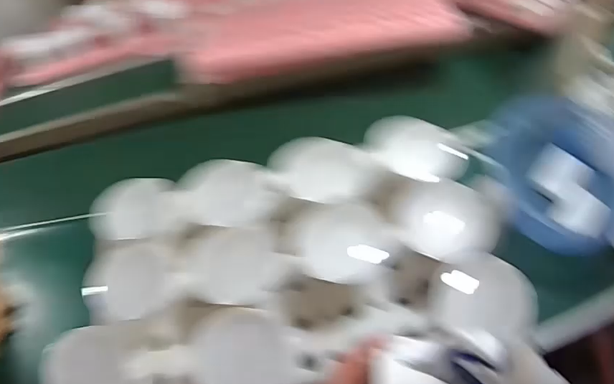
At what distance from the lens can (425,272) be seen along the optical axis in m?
0.62

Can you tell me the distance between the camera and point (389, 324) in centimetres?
55.8

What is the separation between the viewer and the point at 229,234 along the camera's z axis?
0.59 metres

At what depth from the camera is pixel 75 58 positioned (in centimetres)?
110.2

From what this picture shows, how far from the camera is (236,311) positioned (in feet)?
1.75

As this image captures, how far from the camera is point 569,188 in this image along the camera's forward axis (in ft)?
2.17

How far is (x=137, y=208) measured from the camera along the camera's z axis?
24.93 inches

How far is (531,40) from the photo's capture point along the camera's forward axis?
897 mm

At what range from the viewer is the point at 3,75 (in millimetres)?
1140
